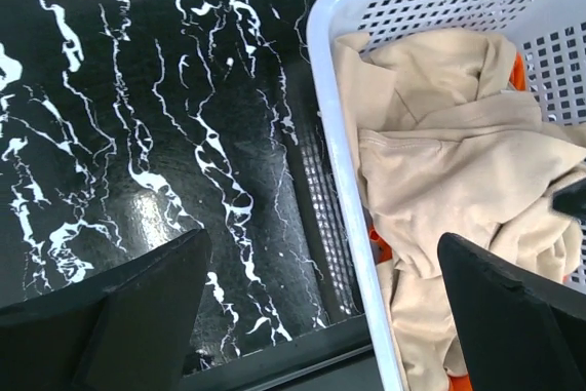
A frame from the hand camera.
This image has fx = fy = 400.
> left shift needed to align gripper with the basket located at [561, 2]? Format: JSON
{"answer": false}
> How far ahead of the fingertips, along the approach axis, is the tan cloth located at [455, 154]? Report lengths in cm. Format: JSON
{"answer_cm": 14.5}
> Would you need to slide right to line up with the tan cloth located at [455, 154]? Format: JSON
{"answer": true}
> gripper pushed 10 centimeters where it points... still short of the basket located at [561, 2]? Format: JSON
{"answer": true}
